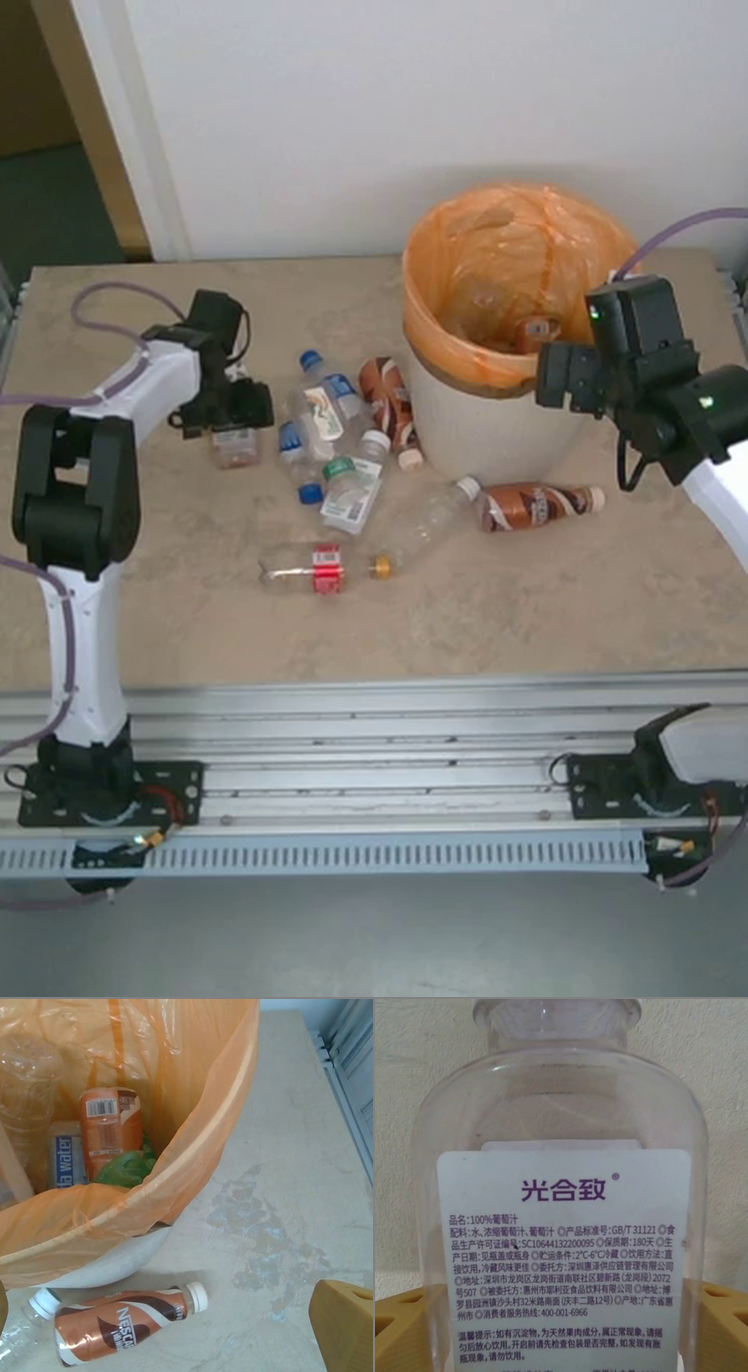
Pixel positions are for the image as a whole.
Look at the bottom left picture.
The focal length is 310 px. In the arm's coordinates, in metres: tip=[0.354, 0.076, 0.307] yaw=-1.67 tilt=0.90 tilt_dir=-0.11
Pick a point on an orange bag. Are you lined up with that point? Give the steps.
Orange bag: pixel (204, 1147)
Going straight down, the gripper lands at: (156, 1315)
Offset right in the image ≈ 0.017 m
Offset up in the image ≈ 0.049 m
Image right, in the arm's axes = (cos(yaw), sin(yaw)) = (cos(-1.67), sin(-1.67)) = (-0.099, -0.995)
Image up, in the arm's axes = (-sin(yaw), cos(yaw)) = (0.995, -0.099)
Move = offset right * image right + offset up * image up = 0.017 * (-0.099, -0.995) + 0.049 * (0.995, -0.099) = (0.047, -0.022) m
New position = tip + move = (0.354, 0.076) + (0.047, -0.022) = (0.401, 0.054) m
Distance to move = sqrt(0.047^2 + (-0.022)^2) = 0.052 m
Lined up (within 0.02 m)? 0.052 >= 0.02, so no
